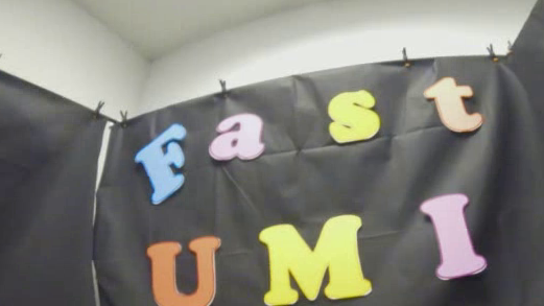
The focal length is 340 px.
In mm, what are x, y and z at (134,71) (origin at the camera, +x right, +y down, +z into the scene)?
(-1241, -870, 2742)

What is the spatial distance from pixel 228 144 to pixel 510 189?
3.577 feet

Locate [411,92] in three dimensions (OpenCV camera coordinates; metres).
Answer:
(0.551, -0.305, 1.287)

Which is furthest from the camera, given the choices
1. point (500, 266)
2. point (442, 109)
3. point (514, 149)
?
point (442, 109)

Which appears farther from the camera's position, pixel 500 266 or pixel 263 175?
pixel 263 175

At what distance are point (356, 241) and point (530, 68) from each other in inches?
40.24

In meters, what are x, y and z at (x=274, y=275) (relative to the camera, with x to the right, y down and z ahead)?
(-0.004, 0.452, 1.046)

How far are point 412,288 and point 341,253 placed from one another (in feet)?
0.876

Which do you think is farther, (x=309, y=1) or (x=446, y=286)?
(x=309, y=1)

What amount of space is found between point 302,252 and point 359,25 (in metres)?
1.823

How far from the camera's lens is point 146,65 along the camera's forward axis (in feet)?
9.650

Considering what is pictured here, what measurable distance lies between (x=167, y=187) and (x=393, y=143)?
3.054 feet

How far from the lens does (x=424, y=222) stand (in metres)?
0.966

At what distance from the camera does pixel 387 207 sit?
3.472ft

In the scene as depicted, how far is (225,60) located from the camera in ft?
8.036

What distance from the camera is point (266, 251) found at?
43.73 inches

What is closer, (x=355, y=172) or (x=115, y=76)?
(x=355, y=172)

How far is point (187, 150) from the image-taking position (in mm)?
1476

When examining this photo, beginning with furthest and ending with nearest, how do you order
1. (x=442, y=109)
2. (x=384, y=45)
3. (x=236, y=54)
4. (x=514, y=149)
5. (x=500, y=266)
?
(x=236, y=54)
(x=384, y=45)
(x=442, y=109)
(x=514, y=149)
(x=500, y=266)

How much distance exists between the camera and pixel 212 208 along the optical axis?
1259 millimetres

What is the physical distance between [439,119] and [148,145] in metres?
1.290

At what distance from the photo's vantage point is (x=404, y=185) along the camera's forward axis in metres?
1.069

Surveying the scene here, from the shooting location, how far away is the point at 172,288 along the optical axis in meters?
1.109
